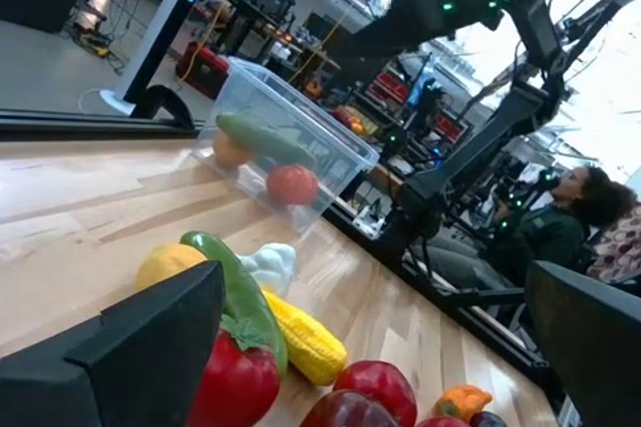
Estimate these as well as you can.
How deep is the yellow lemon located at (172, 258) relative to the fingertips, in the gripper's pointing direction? around 7.3 inches
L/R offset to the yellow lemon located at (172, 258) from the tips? left: 5.3 inches
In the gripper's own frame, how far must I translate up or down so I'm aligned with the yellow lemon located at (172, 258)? down: 3.4 inches
